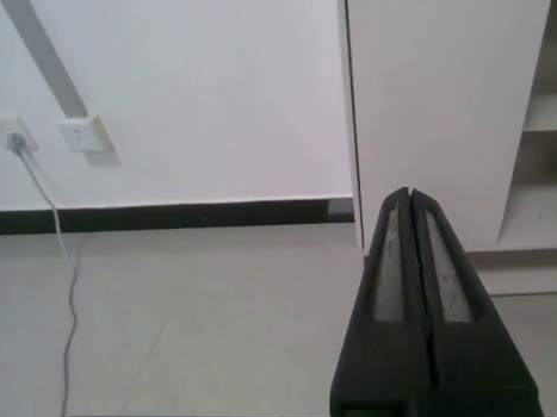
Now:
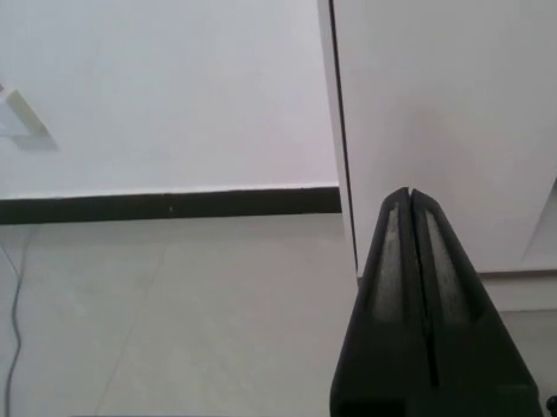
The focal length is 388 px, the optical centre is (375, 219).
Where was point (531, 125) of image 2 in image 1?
[491, 122]
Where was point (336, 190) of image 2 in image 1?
[349, 198]
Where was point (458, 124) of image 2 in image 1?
[438, 121]
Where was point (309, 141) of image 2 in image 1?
[324, 157]
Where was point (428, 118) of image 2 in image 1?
[417, 116]
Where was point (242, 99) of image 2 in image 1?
[273, 122]
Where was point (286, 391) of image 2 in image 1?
[304, 358]
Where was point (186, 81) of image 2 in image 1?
[230, 108]
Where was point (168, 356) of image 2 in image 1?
[203, 333]
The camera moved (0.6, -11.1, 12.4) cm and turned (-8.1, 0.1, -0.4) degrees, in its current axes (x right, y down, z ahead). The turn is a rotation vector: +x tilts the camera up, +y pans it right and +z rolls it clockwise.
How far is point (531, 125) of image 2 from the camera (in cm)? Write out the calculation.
Same point in image 1: (491, 122)
Lens distortion: small
Corrected for the turn = (491, 122) rotated by (8.1, -0.1, 0.4) degrees = (497, 62)
Parallax in y = 62 − 125 = -63 px
Pixels from centre = 62 − 219 = -157 px
Depth = (focal length × move down − pixels from centre × move ahead) ÷ parallax = (388 × (-11.1) − (-157) × 12.4) ÷ (-63) = (-4306.8 − (-1946.8)) ÷ (-63) = -2360 ÷ (-63) = 37.5 cm
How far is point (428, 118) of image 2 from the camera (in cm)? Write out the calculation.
Same point in image 1: (417, 116)
Lens distortion: small
Corrected for the turn = (417, 116) rotated by (8.1, -0.1, 0.4) degrees = (419, 55)
Parallax in y = 55 − 118 = -63 px
Pixels from centre = 55 − 219 = -164 px
Depth = (focal length × move down − pixels from centre × move ahead) ÷ parallax = (388 × (-11.1) − (-164) × 12.4) ÷ (-63) = (-4306.8 − (-2033.6)) ÷ (-63) = -2273.2 ÷ (-63) = 36.1 cm
